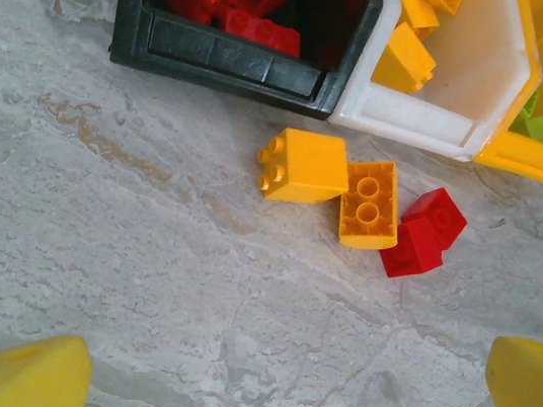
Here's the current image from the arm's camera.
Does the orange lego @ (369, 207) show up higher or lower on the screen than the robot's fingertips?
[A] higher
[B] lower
A
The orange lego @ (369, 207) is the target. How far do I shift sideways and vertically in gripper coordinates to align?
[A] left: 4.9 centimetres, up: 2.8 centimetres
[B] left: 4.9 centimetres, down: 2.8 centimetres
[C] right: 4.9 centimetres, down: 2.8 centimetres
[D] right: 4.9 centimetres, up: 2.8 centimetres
C
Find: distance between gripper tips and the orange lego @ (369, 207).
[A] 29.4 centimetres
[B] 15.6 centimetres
B
